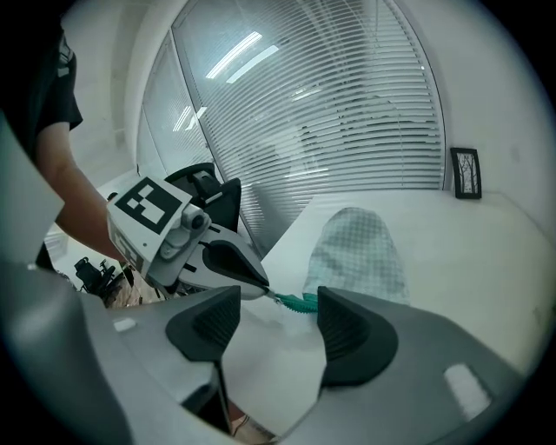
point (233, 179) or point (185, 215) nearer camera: point (185, 215)
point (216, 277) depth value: 5.1 in
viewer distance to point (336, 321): 2.6 in
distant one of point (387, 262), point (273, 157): point (273, 157)
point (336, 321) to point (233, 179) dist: 27.8 in
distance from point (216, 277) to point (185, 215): 3.0 in
